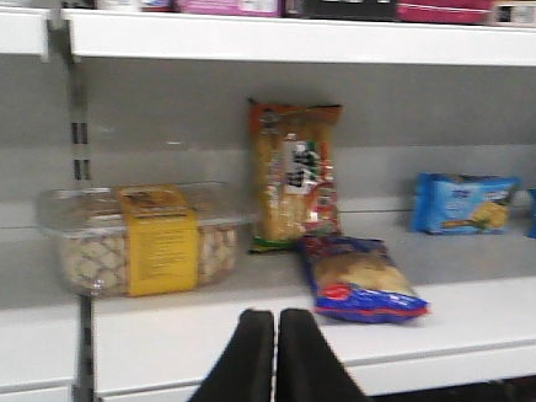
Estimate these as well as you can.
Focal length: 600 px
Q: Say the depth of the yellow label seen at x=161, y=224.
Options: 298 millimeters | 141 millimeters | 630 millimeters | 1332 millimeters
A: 630 millimeters
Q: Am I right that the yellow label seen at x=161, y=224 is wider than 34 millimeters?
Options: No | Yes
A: Yes
